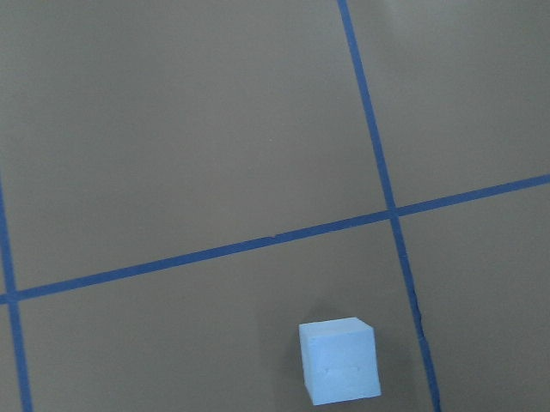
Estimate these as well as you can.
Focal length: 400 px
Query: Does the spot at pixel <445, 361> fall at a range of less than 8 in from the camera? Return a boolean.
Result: False
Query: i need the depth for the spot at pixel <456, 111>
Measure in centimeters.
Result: Roughly 46 cm.
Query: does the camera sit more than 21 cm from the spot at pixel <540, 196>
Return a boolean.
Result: True
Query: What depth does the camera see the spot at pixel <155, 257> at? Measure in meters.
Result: About 0.42 m from the camera.
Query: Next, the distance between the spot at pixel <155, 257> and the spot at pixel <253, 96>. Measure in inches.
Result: Roughly 8 in.
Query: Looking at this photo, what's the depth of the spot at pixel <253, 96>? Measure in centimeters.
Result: 44 cm, roughly.
